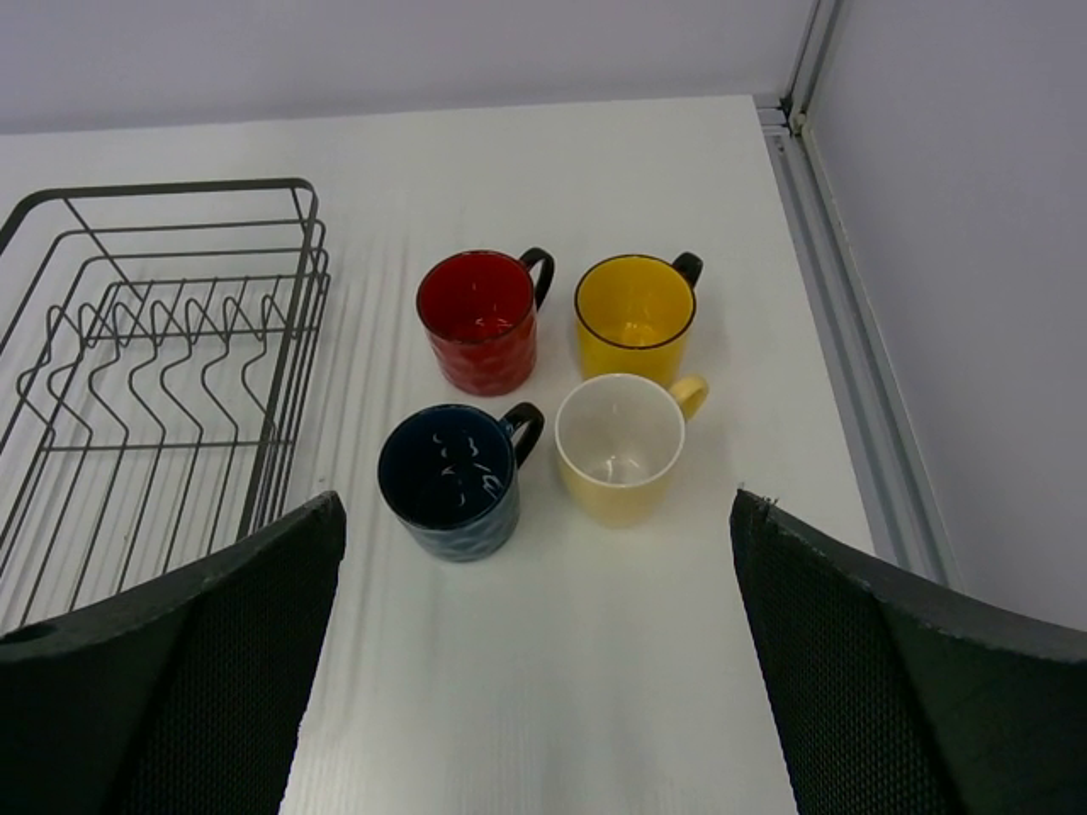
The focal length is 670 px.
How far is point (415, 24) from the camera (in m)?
0.67
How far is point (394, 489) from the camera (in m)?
0.43
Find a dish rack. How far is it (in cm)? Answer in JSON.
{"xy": [163, 304], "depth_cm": 60.3}
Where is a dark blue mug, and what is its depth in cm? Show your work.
Position in the image: (450, 459)
Edge pixels: (380, 452), (516, 489)
Apparent span = √((516 - 380)² + (489 - 452)²) = 141 px
Real span ≈ 9.3 cm
Distance = focal length · real span / apparent span = 670 · 9.3 / 141 = 44.2 cm
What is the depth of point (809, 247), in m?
0.63
